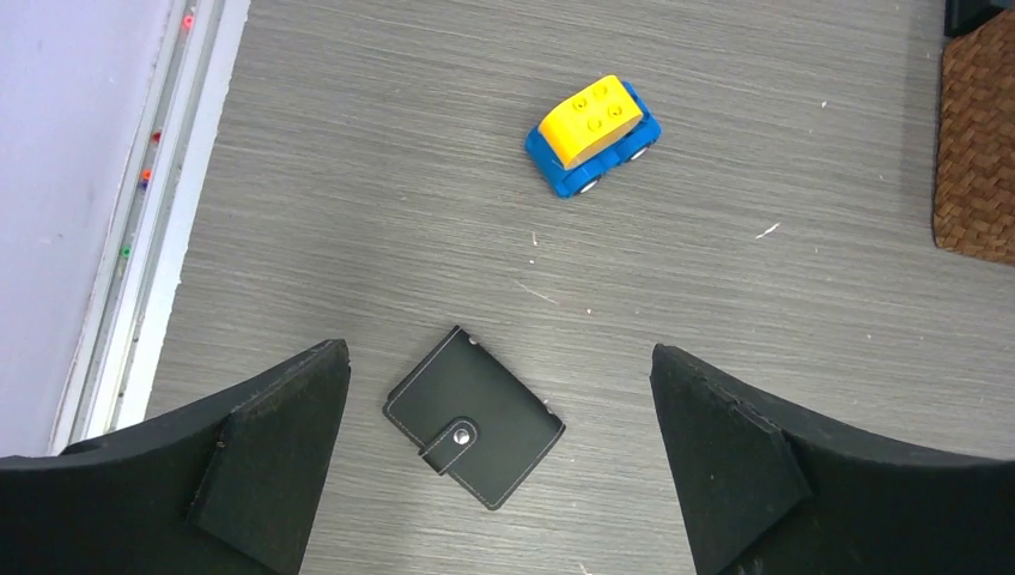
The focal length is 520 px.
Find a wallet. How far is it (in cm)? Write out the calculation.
Pixel: (476, 422)
Endpoints: (414, 369), (529, 473)
Apparent size = sqrt((529 - 414)**2 + (473 - 369)**2) = 155 px
Real size ~ 10.5 cm
Depth = focal length * real size / apparent size = 520 * 10.5 / 155 = 35.2 cm
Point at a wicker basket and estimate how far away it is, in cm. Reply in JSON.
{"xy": [974, 197], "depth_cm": 39.2}
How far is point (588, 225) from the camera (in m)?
0.39
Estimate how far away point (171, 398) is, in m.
0.35
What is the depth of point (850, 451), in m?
0.07
